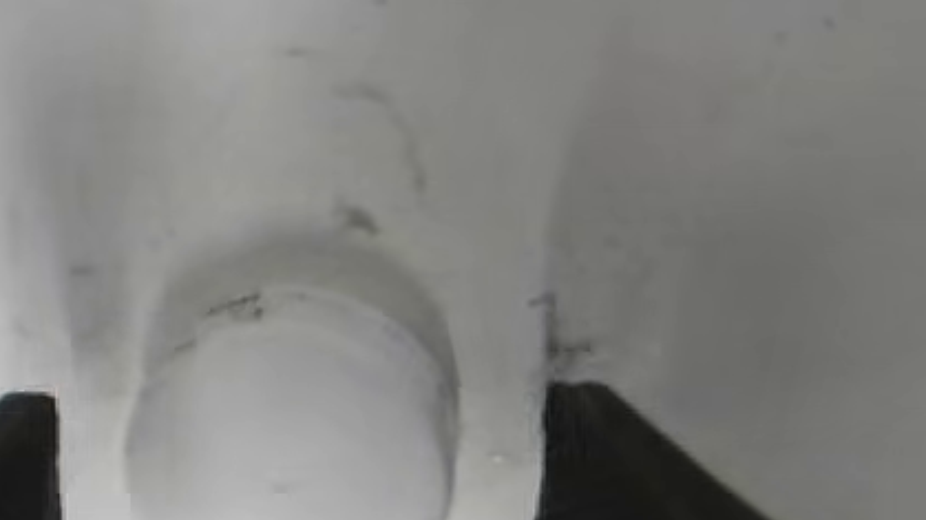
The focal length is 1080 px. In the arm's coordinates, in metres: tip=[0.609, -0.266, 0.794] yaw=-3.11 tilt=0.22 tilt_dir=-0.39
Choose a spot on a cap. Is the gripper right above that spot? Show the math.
Cap: pixel (290, 454)
Going straight down, the gripper lands at: (308, 450)
Gap right in the picture ≈ -0.002 m
Gap up in the picture ≈ -0.001 m
Picture right, in the arm's axes = (cos(yaw), sin(yaw)) = (cos(-3.11), sin(-3.11)) = (-1.000, -0.032)
Picture up, in the arm's axes = (-sin(yaw), cos(yaw)) = (0.032, -1.000)
Move = gap right × picture right + gap up × picture up = -0.002 × (-1.000, -0.032) + (-0.001) × (0.032, -1.000) = (0.002, 0.001) m
New position = tip + move = (0.609, -0.266) + (0.002, 0.001) = (0.611, -0.265) m
Distance to move = √(0.002² + 0.001²) = 0.002 m
Lined up (within 0.02 m)? 0.002 < 0.02, so yes
